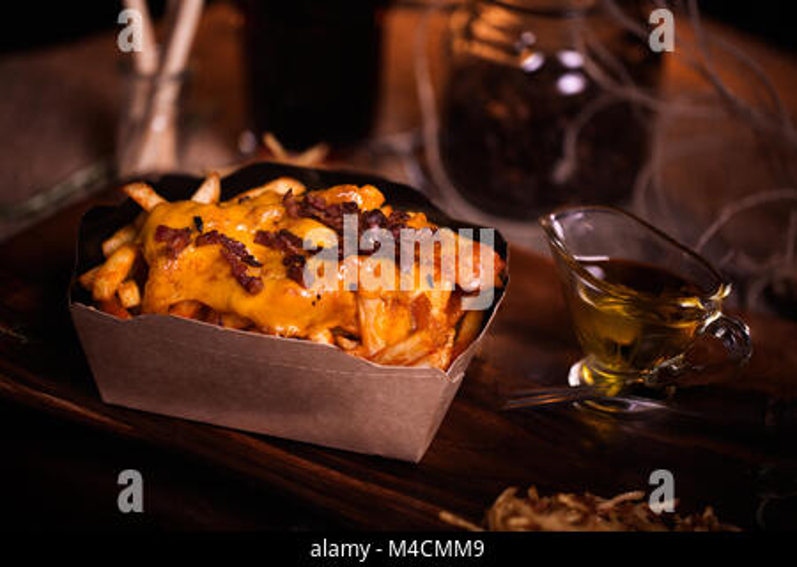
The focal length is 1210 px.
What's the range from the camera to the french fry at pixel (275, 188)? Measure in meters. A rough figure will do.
0.51m
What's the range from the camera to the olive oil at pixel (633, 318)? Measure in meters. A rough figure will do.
0.49m
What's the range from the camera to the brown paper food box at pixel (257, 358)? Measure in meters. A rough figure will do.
0.45m
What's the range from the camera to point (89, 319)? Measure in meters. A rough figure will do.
0.46m
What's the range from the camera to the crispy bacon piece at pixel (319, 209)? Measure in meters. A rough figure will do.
0.48m
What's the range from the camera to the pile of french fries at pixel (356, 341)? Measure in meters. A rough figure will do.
0.47m
